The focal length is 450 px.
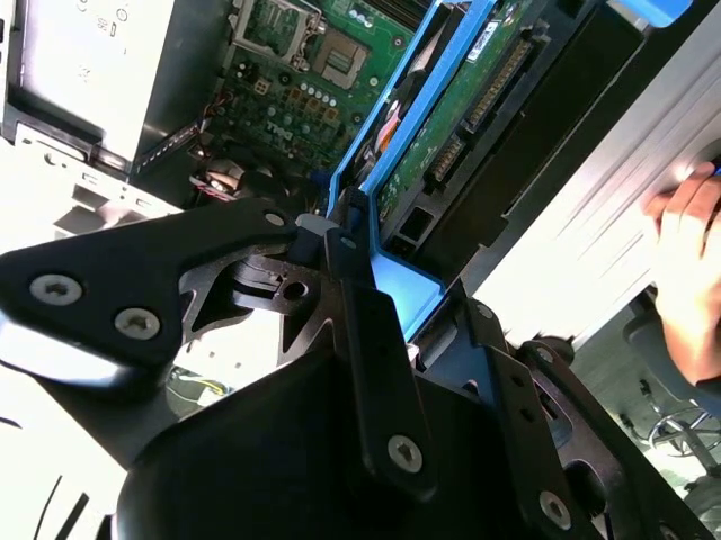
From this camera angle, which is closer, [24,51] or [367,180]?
[367,180]

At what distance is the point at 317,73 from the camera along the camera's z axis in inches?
15.76

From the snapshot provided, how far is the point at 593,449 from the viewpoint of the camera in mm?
98

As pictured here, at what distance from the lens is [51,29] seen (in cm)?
26.5

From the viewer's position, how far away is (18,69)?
0.904 ft

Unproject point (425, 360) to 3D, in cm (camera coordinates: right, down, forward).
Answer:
(1.9, 2.7, 13.2)

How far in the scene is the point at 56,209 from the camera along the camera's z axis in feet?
1.684

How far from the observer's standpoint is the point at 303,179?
0.420m

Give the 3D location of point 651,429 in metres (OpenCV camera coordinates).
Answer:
(1.116, 0.617, 1.682)

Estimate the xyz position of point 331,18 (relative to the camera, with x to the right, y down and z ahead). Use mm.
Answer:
(-23, -212, 377)

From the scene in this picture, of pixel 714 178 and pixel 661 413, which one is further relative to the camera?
pixel 661 413

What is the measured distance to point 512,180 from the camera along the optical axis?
0.396 ft

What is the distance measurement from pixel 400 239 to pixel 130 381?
0.087m

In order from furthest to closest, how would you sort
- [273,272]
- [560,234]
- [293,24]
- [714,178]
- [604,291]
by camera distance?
[604,291] > [560,234] > [714,178] > [293,24] > [273,272]

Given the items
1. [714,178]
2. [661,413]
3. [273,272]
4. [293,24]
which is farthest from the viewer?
[661,413]

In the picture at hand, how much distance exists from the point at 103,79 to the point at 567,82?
28.2 cm

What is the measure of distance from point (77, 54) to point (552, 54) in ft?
0.941

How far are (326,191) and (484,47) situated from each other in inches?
12.72

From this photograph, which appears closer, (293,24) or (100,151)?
(100,151)

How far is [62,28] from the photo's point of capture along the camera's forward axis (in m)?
0.264

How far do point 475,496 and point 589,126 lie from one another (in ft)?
0.834

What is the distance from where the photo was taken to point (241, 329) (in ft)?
1.958

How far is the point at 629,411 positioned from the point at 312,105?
1902mm
